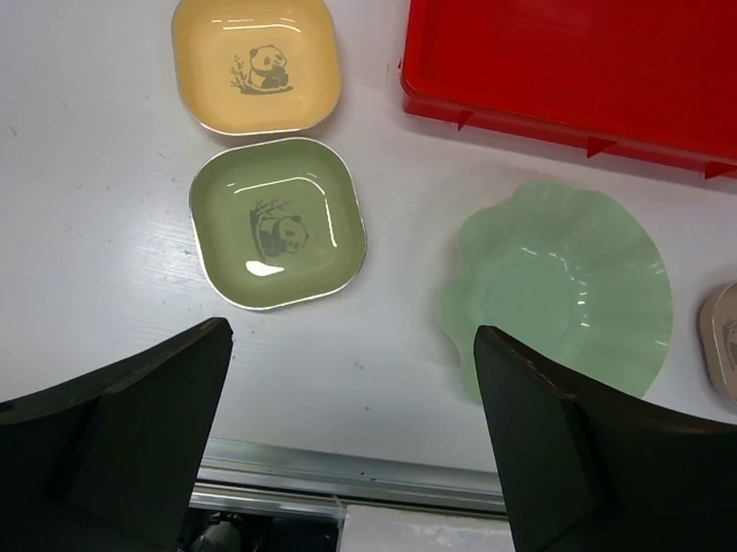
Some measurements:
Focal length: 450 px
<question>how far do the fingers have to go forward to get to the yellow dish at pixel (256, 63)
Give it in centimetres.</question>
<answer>Around 34.9 cm to go.</answer>
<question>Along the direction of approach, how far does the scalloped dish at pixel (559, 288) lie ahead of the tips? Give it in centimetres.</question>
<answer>The scalloped dish at pixel (559, 288): 20.8 cm.</answer>
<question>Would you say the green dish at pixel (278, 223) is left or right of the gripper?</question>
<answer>My answer: left.</answer>
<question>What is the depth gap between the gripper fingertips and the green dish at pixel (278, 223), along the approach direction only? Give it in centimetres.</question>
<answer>22.7 cm in the pointing direction.</answer>
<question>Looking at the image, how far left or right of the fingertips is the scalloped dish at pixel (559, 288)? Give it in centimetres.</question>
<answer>For the scalloped dish at pixel (559, 288): 20.0 cm to the right.</answer>
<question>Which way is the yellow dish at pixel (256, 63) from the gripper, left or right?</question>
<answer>It's left for the yellow dish at pixel (256, 63).</answer>
